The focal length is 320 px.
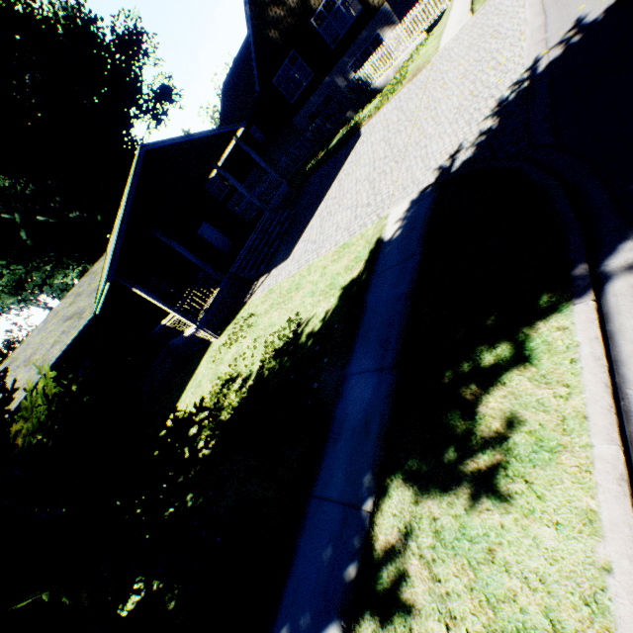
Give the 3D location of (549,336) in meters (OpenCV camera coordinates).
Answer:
(2.23, 0.19, 3.03)

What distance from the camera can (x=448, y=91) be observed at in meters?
9.22

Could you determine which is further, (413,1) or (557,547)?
(413,1)

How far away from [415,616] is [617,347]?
9.12ft

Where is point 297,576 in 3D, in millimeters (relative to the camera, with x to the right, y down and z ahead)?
(-222, 2986, 3641)

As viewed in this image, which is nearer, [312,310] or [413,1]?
[312,310]

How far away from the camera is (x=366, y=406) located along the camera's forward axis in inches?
171

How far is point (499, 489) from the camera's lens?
262cm

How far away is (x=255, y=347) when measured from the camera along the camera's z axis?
9.30 m

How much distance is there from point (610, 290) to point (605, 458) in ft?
5.27

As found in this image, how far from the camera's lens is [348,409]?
459 cm

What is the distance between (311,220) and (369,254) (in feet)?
22.3

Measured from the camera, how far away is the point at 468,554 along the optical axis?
2535 mm

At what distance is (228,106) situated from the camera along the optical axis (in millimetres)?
35375

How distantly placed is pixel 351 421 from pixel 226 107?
41.5m

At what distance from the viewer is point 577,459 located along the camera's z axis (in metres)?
2.36

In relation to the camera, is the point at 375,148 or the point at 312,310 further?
the point at 375,148

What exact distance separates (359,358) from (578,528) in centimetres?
322

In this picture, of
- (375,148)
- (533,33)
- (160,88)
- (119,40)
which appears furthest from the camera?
(160,88)

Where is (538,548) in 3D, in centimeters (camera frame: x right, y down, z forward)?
(158, 165, 225)

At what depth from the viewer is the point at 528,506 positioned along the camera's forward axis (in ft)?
7.94

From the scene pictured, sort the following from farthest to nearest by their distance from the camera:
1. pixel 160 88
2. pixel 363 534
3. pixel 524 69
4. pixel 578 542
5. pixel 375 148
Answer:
pixel 160 88
pixel 375 148
pixel 524 69
pixel 363 534
pixel 578 542

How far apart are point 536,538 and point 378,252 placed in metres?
5.30
